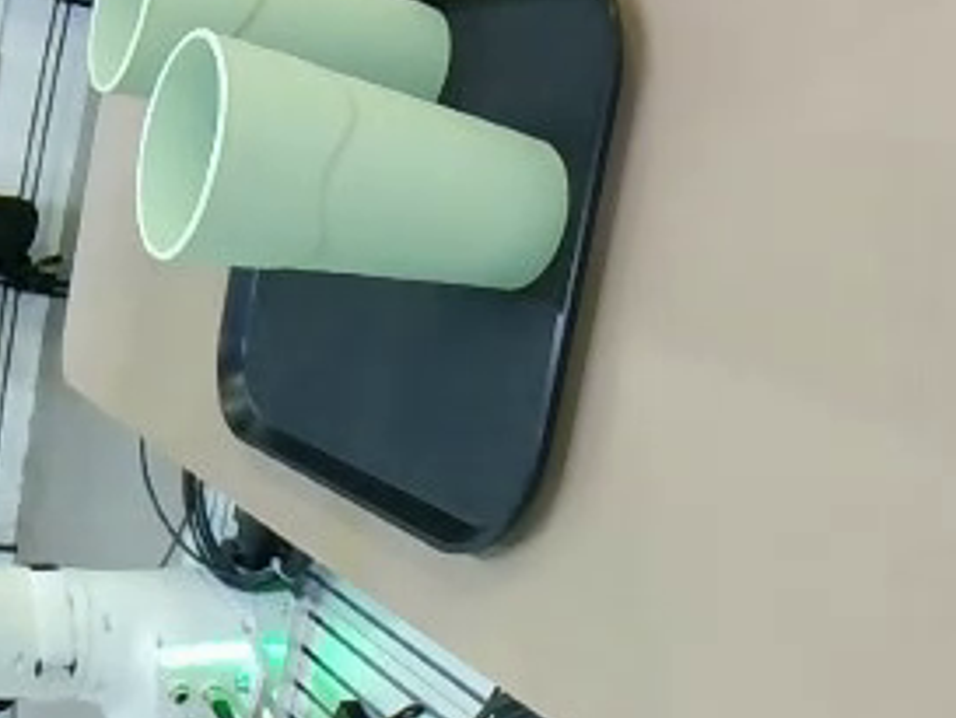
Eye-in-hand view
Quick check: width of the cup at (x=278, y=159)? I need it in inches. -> approx. 2.8 in
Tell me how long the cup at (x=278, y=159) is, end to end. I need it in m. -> approx. 0.173 m
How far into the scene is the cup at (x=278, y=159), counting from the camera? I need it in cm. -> approx. 43.0 cm
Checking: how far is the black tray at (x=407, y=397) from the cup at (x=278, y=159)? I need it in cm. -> approx. 19.7 cm
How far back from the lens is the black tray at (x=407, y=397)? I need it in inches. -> approx. 24.0 in
